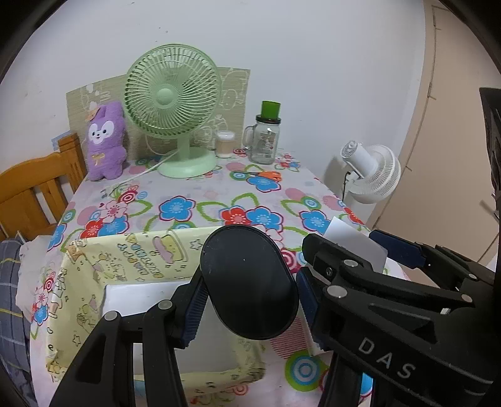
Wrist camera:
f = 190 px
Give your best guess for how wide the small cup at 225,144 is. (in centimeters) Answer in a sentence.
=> A gripper closing on the small cup at 225,144 needs an opening of about 6.1cm.
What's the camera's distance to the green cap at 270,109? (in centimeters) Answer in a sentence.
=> The image puts the green cap at 270,109 at a depth of 45.9cm.
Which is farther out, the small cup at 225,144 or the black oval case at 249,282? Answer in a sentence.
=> Of the small cup at 225,144 and the black oval case at 249,282, the one sitting further away is the small cup.
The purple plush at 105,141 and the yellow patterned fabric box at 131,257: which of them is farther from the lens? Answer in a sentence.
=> Of the purple plush at 105,141 and the yellow patterned fabric box at 131,257, the one sitting further away is the purple plush.
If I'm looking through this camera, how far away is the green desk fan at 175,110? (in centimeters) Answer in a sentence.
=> In this image, the depth of the green desk fan at 175,110 is roughly 31.0cm.
